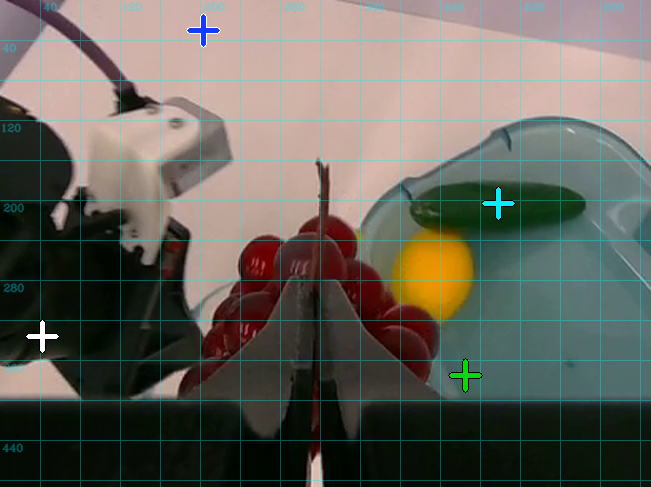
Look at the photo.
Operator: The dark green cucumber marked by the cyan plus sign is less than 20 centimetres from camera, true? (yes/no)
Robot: no
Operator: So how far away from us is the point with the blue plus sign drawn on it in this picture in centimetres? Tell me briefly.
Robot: Roughly 75.8 centimetres from the viewpoint.
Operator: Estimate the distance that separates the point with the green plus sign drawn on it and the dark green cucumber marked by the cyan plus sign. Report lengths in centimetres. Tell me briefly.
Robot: Around 14.8 centimetres, point to point.
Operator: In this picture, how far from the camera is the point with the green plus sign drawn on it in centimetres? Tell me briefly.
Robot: Approximately 53.6 centimetres.
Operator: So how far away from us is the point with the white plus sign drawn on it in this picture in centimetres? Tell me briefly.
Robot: Estimated at 27.3 centimetres.
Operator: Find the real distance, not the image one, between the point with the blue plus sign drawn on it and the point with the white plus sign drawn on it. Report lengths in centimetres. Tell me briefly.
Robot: I'd say 57.4 centimetres.
